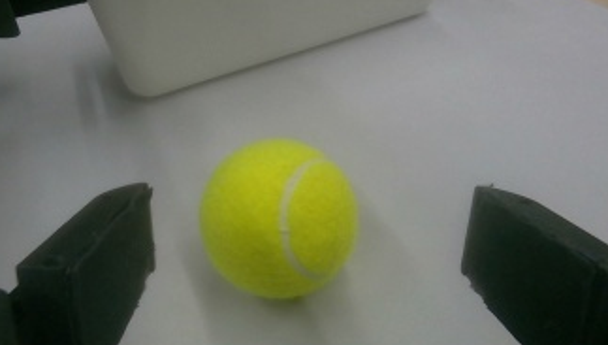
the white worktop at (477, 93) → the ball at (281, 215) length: 20.4 centimeters.
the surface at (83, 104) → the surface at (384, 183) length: 22.1 centimeters.
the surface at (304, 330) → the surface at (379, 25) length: 26.2 centimeters.
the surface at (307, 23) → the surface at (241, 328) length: 22.3 centimeters.
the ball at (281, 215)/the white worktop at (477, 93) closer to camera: The ball.
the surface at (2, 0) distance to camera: 11.9 centimeters.
